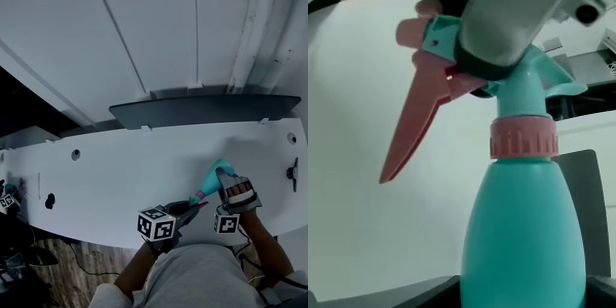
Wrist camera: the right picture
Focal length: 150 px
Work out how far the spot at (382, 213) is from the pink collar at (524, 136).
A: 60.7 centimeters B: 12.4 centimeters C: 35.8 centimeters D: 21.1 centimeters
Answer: D
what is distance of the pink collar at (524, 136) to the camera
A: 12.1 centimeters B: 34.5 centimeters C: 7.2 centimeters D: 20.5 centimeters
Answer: C
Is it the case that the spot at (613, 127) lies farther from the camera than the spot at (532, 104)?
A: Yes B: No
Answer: A
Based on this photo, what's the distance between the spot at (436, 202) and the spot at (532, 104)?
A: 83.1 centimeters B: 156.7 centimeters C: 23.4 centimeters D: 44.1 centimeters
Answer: C
